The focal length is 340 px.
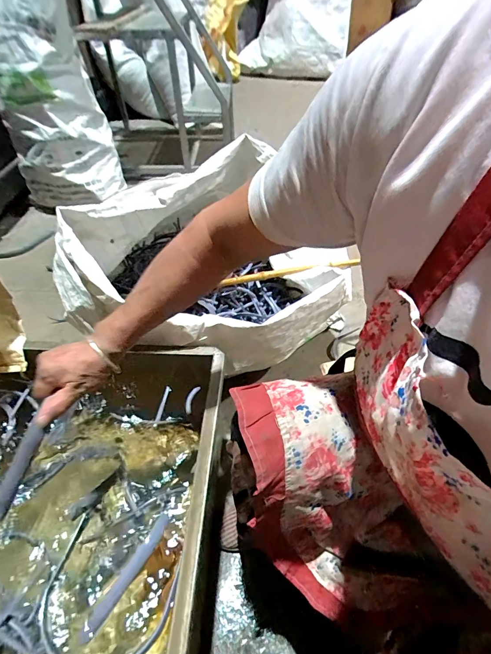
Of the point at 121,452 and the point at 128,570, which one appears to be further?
the point at 121,452

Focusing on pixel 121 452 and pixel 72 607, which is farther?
pixel 121 452

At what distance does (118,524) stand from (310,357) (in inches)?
26.85

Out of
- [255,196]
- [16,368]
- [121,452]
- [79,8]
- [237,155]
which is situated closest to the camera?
[255,196]

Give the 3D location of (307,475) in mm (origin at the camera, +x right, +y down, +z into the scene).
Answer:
(55, 132, 286)

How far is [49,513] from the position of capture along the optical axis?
1.840 feet

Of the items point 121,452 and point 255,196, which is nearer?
point 255,196

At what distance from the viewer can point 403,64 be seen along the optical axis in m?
0.192

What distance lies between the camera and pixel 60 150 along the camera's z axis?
1.479 meters

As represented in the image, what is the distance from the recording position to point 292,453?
28.0cm

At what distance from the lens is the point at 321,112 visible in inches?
9.33

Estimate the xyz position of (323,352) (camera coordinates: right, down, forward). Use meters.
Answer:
(0.237, 0.085, 1.021)

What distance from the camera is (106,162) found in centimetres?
154.9

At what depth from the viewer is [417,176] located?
0.189 meters

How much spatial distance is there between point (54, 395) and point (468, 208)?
42.5cm

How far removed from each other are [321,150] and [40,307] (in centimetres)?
127.5

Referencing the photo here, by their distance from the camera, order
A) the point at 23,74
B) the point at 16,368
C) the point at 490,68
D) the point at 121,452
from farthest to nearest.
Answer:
the point at 23,74, the point at 16,368, the point at 121,452, the point at 490,68

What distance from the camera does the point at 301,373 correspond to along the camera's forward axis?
1004mm

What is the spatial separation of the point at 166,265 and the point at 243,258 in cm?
8.9

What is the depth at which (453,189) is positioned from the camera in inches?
6.99

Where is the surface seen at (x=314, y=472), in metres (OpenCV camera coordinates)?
(0.061, 0.129, 0.286)

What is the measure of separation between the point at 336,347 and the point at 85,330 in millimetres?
661

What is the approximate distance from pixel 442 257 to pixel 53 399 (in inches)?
16.07
